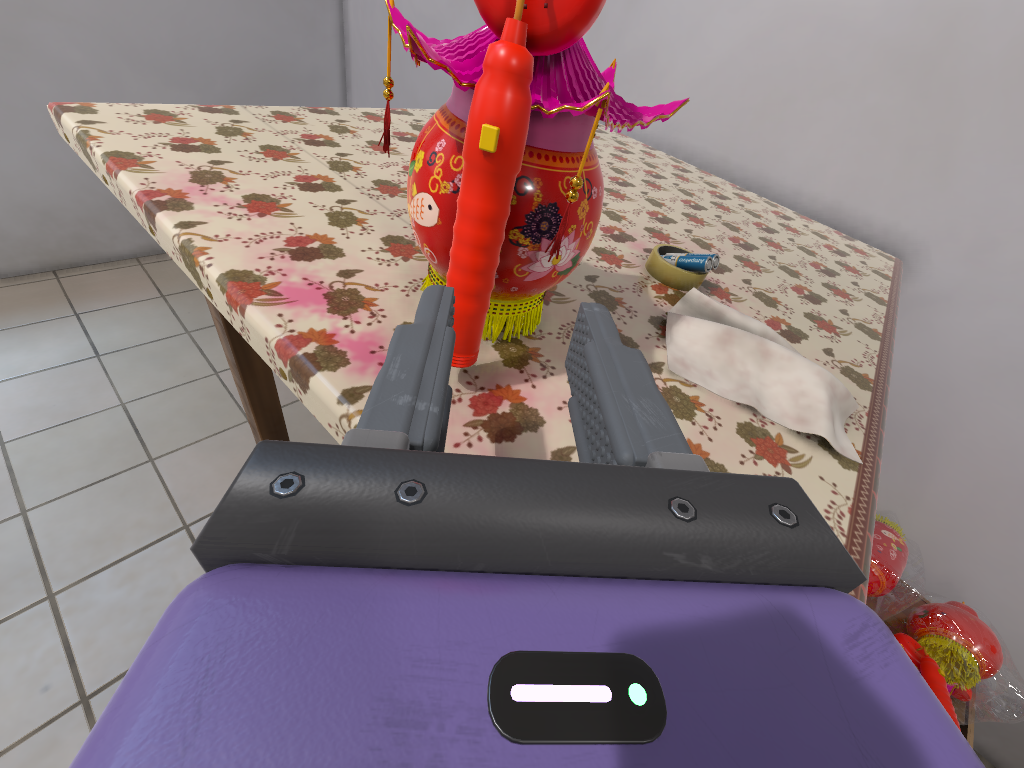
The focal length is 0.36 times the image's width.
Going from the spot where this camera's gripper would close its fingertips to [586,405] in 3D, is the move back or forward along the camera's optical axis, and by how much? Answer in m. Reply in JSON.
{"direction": "back", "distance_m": 0.027}

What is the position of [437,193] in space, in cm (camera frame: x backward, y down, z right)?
(-19.2, -9.1, -3.6)

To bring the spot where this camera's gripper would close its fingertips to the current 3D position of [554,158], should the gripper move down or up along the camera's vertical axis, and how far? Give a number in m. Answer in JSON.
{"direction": "up", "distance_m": 0.082}

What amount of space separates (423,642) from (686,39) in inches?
39.96

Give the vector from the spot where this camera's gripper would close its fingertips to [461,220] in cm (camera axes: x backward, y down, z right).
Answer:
(-1.5, -4.6, -2.1)

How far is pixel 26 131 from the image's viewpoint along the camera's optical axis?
1.030 metres

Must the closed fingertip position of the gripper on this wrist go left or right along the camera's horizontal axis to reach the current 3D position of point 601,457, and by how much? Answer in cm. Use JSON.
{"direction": "right", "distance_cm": 2.4}

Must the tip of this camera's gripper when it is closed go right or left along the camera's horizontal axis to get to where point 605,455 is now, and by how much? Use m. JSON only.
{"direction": "right", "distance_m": 0.024}

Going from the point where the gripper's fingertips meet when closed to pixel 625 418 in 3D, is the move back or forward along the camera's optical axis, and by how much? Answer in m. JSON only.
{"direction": "back", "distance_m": 0.055}

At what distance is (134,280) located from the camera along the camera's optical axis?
1276mm

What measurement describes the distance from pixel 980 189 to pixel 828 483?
2.223 ft

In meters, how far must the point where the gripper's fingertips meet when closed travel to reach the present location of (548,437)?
0.083

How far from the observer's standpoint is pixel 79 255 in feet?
4.094

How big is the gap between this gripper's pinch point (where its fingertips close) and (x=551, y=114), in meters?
0.083

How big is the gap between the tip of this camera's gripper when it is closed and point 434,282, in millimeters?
117

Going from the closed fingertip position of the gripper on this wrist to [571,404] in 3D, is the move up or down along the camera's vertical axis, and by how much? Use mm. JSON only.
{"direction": "down", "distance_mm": 28}

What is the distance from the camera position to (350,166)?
0.402 metres

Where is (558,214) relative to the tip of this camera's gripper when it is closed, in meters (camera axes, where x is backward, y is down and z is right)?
(-0.041, -0.060, 0.022)

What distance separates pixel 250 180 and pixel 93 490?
0.906m

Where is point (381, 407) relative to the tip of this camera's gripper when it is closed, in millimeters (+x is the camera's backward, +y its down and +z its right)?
(64, 26, -29)
